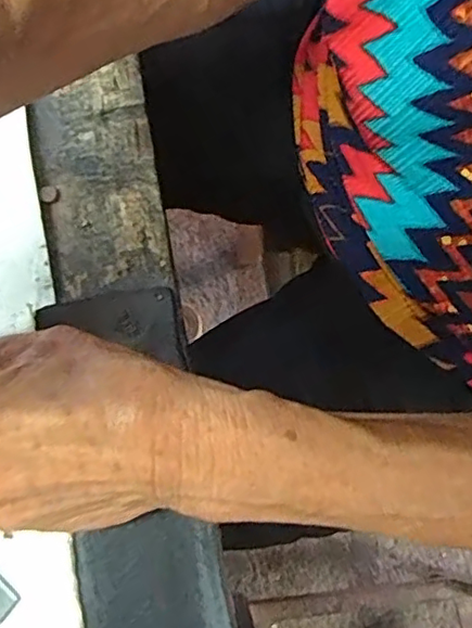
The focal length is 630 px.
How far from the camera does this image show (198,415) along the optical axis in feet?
0.659

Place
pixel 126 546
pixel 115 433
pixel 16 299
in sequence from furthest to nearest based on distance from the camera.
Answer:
pixel 16 299
pixel 126 546
pixel 115 433

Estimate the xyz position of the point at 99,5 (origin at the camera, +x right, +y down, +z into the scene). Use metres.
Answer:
(-0.045, -0.101, 0.207)

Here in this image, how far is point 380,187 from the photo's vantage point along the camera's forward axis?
12.09 inches

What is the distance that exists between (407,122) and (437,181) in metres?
0.032

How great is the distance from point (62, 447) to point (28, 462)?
0.011 meters

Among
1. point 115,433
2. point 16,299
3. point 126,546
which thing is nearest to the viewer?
point 115,433

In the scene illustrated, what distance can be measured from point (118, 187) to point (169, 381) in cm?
11.9

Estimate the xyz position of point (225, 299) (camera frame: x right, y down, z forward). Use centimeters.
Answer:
(-1.7, -2.1, 96.3)

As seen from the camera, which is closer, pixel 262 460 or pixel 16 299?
pixel 262 460

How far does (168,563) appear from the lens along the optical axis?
0.227m

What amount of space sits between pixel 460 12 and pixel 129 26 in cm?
11.4

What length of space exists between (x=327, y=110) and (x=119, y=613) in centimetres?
25.4

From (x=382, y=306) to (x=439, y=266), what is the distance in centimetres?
4.7

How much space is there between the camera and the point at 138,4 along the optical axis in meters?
0.222

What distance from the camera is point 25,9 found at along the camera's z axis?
0.178 meters

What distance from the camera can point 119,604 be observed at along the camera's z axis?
222mm

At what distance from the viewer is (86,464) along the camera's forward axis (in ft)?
0.637

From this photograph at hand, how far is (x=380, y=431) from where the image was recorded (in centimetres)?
21.3

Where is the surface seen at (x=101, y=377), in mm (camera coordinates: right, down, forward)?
(-43, 21, 201)

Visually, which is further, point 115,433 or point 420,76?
point 420,76

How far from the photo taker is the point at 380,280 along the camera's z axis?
1.066 ft
